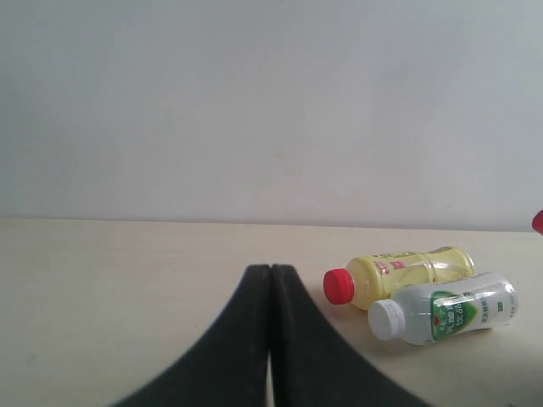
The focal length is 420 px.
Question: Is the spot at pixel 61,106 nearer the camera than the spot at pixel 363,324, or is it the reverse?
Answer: the spot at pixel 363,324

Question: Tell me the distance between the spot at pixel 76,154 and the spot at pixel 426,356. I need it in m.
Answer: approx. 0.551 metres

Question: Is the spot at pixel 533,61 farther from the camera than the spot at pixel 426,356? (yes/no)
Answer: yes

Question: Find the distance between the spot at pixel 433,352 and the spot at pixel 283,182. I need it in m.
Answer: approx. 0.352 metres

